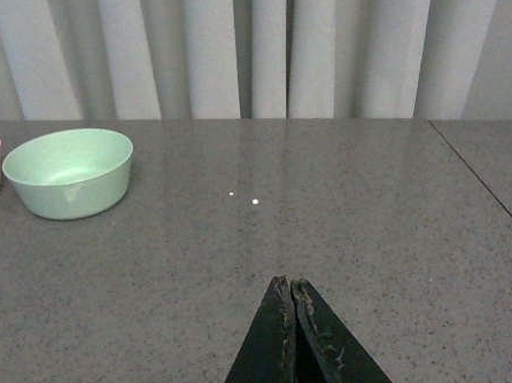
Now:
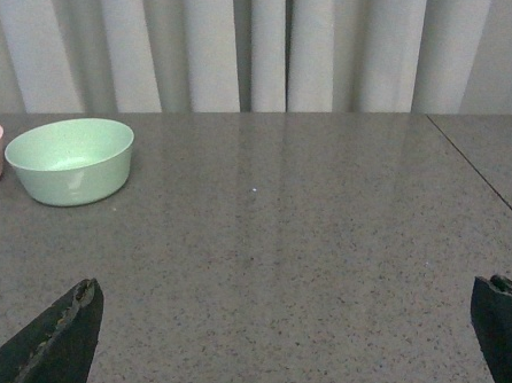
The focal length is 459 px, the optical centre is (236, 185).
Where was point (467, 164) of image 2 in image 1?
[471, 173]
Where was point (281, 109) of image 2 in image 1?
[282, 115]
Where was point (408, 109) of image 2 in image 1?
[410, 115]
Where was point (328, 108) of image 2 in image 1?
[330, 114]
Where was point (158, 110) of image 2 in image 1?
[158, 117]
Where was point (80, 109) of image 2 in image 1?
[79, 116]
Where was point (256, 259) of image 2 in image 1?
[257, 276]
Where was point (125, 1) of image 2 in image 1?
[124, 8]
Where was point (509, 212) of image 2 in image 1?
out of view
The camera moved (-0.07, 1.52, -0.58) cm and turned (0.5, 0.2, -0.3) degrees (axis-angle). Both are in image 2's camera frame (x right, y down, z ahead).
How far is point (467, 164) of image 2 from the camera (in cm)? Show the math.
In image 1: (471, 173)
Lens distortion: small
Corrected for the turn = (471, 173) rotated by (-0.5, -0.2, 0.3) degrees = (469, 178)
Disparity in y = 178 - 164 = 14 px
Pixels from centre = 178 - 185 = -7 px
Depth = (focal length * move down - pixels from centre * move ahead) / disparity = (459 * 1.52 - (-7) * (-0.58)) / 14 = (697.68 - 4.06) / 14 = 693.62 / 14 = 49.5 cm
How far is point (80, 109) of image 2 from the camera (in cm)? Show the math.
In image 1: (79, 116)
Lens distortion: small
Corrected for the turn = (79, 116) rotated by (-0.5, -0.2, 0.3) degrees = (78, 119)
Disparity in y = 119 - 109 = 10 px
Pixels from centre = 119 - 185 = -66 px
Depth = (focal length * move down - pixels from centre * move ahead) / disparity = (459 * 1.52 - (-66) * (-0.58)) / 10 = (697.68 - 38.28) / 10 = 659.4 / 10 = 65.9 cm
